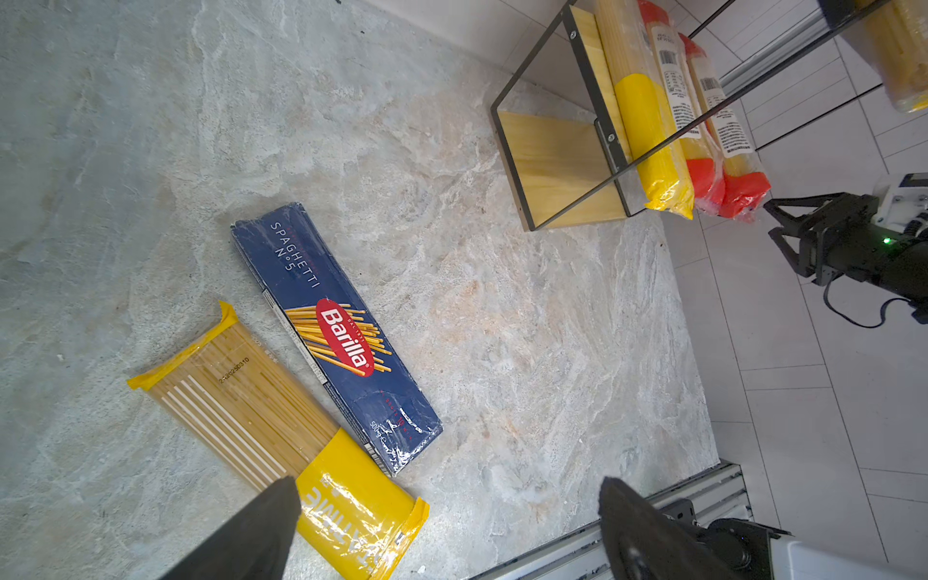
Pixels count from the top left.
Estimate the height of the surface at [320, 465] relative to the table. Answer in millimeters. 26
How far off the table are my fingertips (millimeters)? 268
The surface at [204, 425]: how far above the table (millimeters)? 23
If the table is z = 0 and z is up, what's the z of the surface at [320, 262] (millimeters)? 30
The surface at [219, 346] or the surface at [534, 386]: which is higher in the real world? surface at [219, 346]
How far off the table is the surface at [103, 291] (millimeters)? 0
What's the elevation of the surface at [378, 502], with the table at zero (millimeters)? 26
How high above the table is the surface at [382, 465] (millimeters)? 25
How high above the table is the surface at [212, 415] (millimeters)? 25
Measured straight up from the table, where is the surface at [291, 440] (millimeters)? 25
